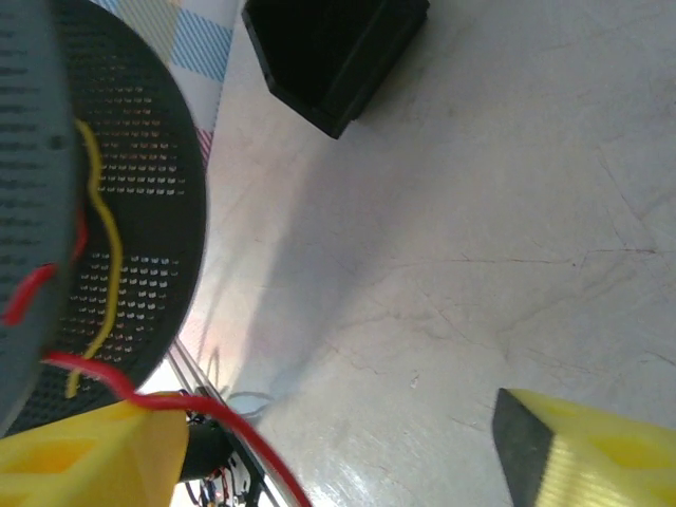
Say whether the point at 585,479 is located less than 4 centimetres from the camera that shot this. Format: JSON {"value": false}
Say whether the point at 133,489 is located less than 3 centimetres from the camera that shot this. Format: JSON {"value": false}
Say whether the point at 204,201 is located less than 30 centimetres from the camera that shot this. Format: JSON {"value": true}
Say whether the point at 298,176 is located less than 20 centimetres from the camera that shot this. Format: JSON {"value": false}
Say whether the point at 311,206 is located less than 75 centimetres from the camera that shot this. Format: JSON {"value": true}
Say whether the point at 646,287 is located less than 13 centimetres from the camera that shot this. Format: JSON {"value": false}
